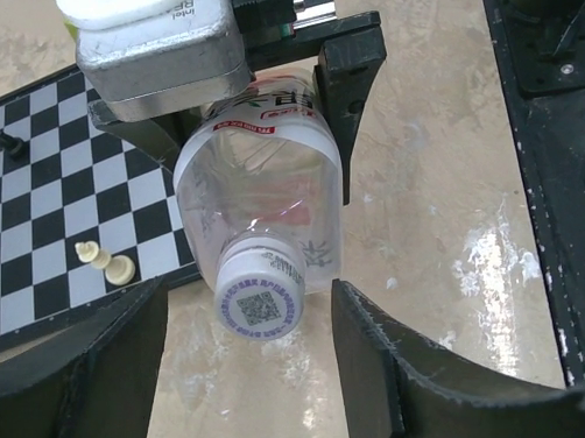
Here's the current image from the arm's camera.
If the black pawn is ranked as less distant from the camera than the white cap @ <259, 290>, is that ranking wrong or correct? Wrong
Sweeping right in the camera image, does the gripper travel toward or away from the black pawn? Away from
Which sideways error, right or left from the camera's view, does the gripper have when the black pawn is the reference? Right
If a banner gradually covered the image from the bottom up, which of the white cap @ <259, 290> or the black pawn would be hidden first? The white cap
